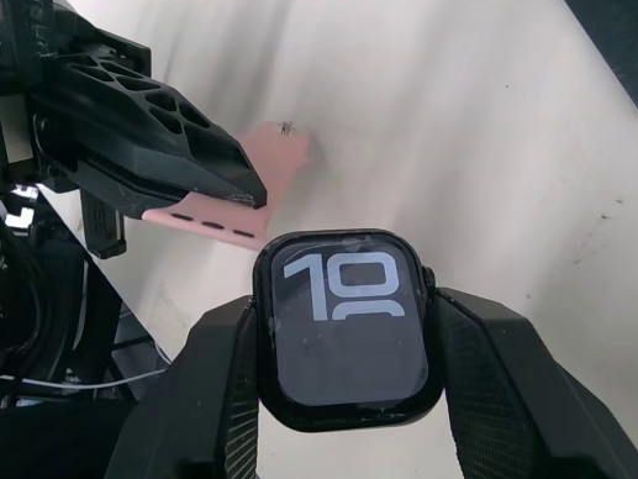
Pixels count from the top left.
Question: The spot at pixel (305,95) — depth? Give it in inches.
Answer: approx. 9.2 inches

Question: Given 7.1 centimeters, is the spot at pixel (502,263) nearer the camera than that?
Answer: nope

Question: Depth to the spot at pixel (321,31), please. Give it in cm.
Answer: approx. 23.2 centimeters

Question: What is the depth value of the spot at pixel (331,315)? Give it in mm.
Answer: approx. 94 millimeters

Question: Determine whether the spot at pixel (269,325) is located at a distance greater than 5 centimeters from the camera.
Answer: yep

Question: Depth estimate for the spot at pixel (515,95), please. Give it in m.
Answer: approx. 0.159 meters

